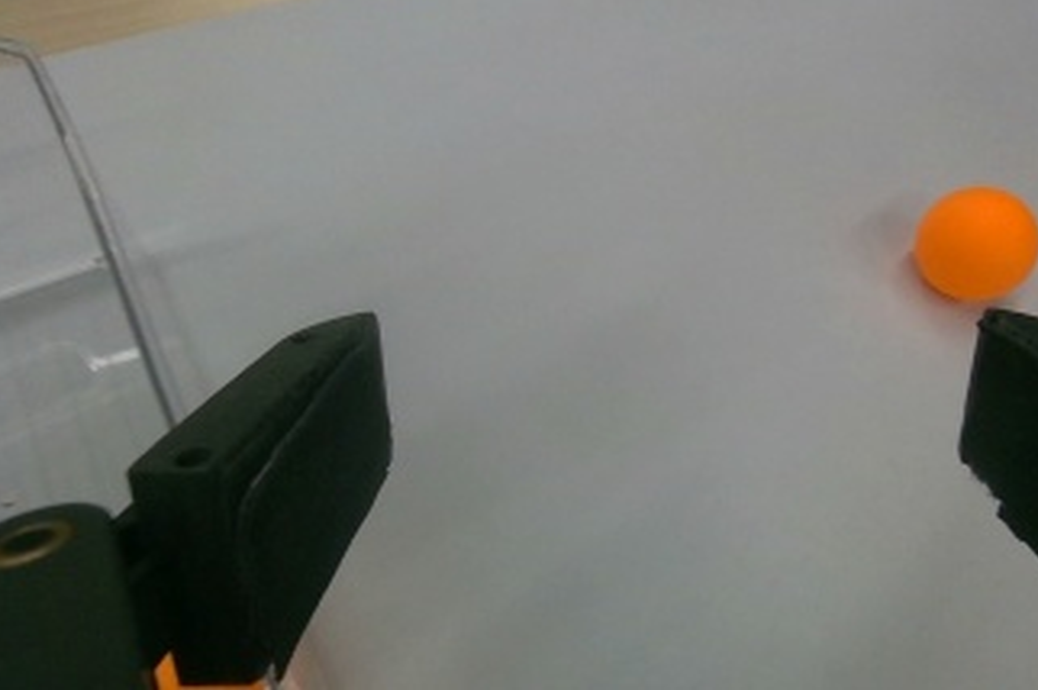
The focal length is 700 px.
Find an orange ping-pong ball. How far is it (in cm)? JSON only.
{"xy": [978, 240], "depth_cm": 23.3}
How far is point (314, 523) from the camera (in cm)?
7.5
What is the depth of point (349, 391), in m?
0.08
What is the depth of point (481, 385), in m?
0.21
